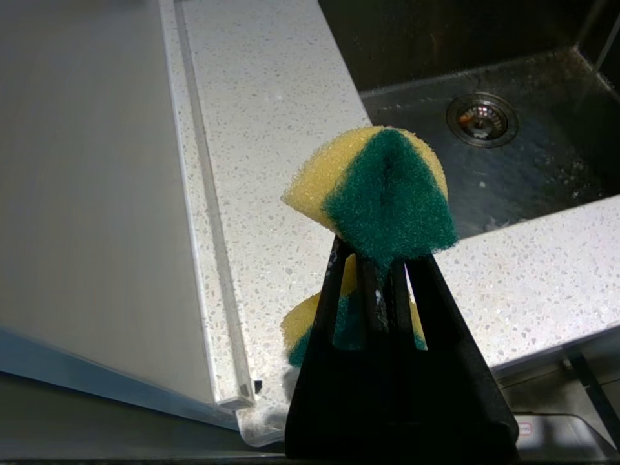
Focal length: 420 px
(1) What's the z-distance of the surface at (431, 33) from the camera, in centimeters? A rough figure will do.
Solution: about 64 centimeters
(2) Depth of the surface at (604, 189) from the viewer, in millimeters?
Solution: about 572 millimeters
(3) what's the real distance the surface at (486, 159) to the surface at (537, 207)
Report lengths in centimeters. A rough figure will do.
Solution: about 11 centimeters
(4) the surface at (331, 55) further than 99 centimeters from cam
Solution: no
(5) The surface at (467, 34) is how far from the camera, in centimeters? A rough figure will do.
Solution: about 65 centimeters
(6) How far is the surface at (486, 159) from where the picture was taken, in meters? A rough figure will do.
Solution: about 0.62 meters
